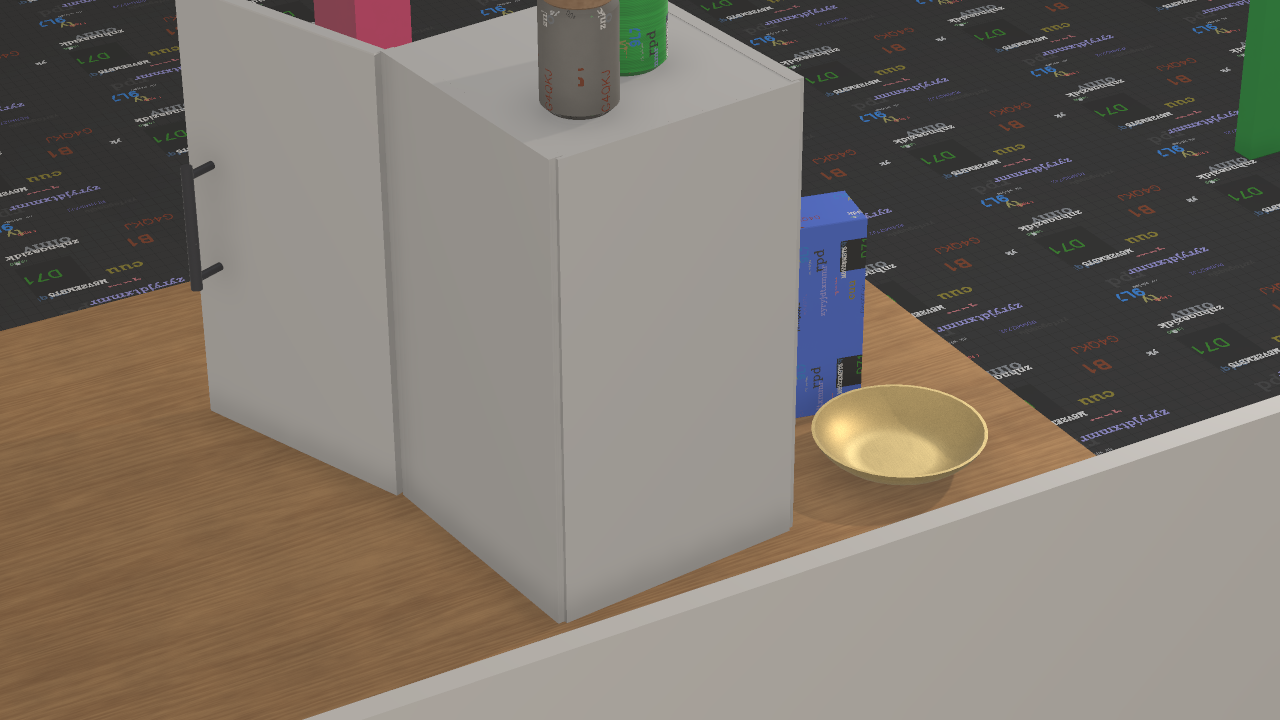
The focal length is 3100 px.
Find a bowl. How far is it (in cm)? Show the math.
Pixel: (899, 433)
Endpoints: (812, 434), (987, 434)
Span in the image = 987 - 812 = 175 px
Actual span ~ 15.8 cm
Distance = focal length * actual span / span in the image = 3100 * 15.8 / 175 = 279.9 cm
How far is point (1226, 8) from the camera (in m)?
5.63
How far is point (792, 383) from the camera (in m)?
2.63
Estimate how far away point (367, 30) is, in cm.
444.7
